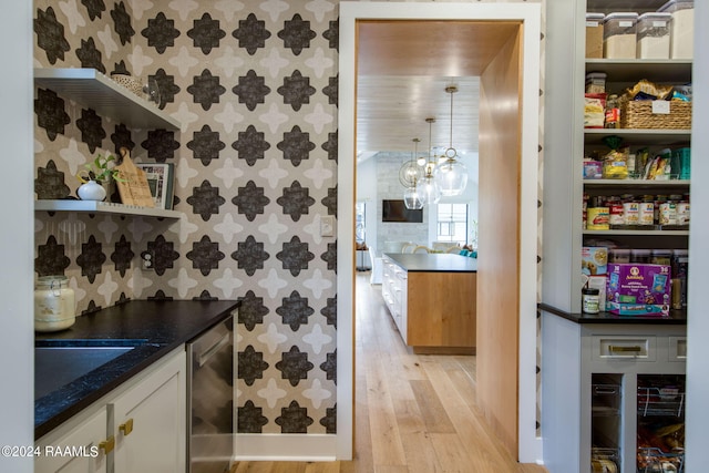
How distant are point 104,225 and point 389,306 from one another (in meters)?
4.12

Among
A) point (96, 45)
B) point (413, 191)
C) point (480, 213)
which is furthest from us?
point (413, 191)

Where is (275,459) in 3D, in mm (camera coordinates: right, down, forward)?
(-429, 1207, 2092)

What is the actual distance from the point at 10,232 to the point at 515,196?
84.5 inches

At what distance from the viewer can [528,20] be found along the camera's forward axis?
81.7 inches

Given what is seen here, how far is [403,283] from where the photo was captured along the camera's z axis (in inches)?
163

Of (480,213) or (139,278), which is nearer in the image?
(139,278)

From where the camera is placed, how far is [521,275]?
2115mm

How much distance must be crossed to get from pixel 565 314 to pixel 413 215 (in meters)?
10.1

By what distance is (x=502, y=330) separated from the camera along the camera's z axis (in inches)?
91.6

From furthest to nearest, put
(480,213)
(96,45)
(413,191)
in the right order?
(413,191) → (480,213) → (96,45)

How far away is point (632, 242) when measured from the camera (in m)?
2.13

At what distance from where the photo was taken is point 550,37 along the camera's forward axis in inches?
81.4

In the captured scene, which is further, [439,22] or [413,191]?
[413,191]

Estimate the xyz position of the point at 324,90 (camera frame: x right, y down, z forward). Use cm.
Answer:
(-17, -80, 211)

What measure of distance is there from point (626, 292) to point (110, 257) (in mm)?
2510

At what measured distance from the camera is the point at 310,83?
2.11 meters

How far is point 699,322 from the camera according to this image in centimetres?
72

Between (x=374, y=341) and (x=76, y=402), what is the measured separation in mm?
3741

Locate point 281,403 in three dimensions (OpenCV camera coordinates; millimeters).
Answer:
(-397, 914, 2109)

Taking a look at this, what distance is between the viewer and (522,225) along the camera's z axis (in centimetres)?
212

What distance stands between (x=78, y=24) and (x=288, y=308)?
64.6 inches

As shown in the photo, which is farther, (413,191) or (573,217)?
(413,191)
